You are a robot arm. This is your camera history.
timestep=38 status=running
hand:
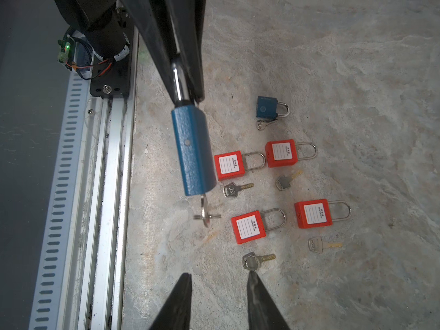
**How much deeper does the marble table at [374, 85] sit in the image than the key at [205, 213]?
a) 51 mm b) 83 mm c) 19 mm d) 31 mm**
b

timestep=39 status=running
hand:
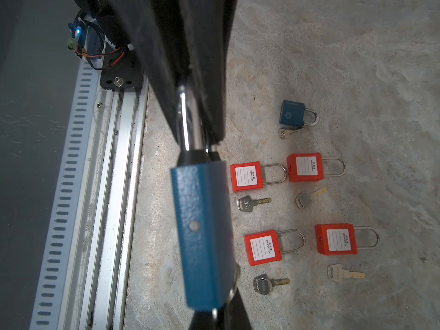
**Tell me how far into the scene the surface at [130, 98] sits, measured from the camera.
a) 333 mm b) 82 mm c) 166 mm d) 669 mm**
a

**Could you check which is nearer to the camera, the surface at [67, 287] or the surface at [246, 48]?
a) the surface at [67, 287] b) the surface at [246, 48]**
a

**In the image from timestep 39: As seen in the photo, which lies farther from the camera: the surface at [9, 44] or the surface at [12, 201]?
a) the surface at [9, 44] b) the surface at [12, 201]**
a

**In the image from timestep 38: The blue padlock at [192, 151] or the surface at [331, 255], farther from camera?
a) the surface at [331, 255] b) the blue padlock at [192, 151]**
a

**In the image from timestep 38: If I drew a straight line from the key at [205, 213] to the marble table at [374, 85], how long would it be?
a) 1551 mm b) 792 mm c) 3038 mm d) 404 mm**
d

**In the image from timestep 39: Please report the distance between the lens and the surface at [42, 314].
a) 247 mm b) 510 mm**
a

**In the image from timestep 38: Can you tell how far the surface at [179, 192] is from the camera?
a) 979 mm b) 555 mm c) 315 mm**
c

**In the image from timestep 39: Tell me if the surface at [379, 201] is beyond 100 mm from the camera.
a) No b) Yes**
b

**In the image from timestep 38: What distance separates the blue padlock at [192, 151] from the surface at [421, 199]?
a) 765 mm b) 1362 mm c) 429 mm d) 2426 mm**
c

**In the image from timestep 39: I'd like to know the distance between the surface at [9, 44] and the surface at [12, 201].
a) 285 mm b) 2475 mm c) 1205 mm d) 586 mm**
a

